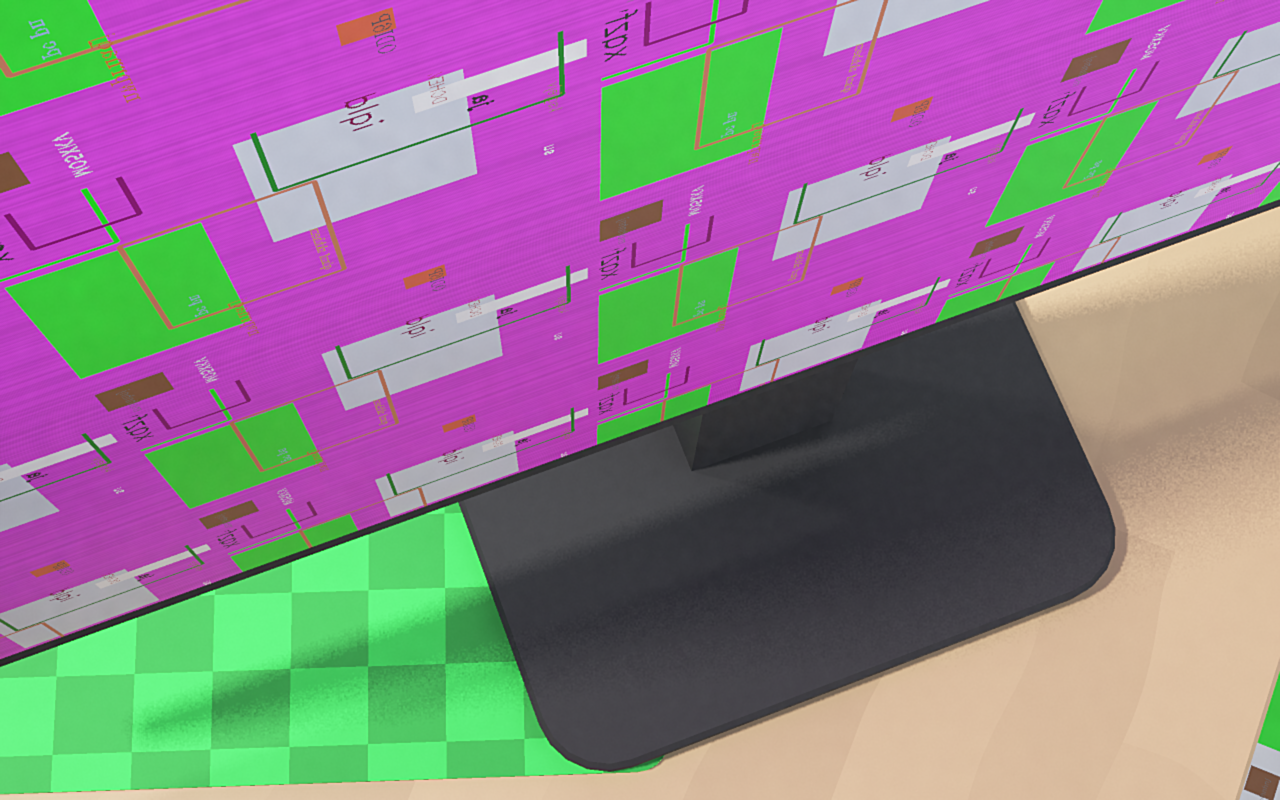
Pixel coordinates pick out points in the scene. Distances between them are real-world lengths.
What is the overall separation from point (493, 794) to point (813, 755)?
11.3 centimetres

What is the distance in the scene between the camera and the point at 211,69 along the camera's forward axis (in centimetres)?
29.2

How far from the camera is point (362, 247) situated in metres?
0.38

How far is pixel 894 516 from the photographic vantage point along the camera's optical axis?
0.70m

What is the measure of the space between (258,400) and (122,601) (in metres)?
0.14

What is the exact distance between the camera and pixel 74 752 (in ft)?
2.23

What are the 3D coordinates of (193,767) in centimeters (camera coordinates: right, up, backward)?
(-15.6, -12.8, -67.9)

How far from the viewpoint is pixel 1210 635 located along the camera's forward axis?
703 millimetres

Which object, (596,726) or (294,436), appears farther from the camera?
(596,726)

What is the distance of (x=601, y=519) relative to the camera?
27.46 inches

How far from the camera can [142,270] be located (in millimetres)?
349

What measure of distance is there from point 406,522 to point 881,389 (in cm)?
18.0

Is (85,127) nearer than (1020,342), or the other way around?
(85,127)

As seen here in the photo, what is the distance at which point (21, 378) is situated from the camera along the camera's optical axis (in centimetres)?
37.5

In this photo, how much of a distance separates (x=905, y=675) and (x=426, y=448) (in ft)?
0.82

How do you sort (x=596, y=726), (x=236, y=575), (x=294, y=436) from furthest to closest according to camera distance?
(x=596, y=726) → (x=236, y=575) → (x=294, y=436)

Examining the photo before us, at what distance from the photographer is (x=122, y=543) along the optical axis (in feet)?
1.63

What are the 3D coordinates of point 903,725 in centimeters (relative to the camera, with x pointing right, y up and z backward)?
(9.4, -11.6, -69.1)

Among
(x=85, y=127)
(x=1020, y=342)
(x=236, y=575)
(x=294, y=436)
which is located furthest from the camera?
(x=1020, y=342)

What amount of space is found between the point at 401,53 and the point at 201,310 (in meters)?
0.09

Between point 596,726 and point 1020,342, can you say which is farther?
point 1020,342

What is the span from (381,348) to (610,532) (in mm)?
274

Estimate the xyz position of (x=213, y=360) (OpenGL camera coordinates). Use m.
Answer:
(-0.088, 0.008, -0.403)
